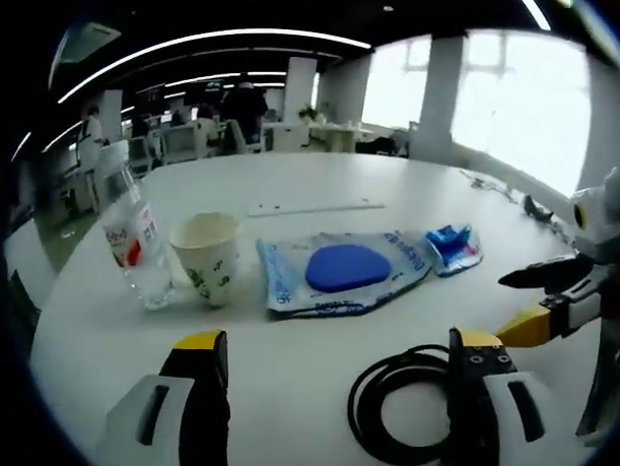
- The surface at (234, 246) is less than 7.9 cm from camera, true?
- No
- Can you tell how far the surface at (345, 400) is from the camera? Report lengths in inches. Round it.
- About 5 in from the camera.
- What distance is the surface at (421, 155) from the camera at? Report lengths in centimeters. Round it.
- The surface at (421, 155) sits about 122 cm away.
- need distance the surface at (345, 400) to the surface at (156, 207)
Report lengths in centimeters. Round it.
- Best guess: 52 cm.
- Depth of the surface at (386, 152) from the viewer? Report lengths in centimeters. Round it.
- 230 cm, roughly.
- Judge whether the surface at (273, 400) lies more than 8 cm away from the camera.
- Yes
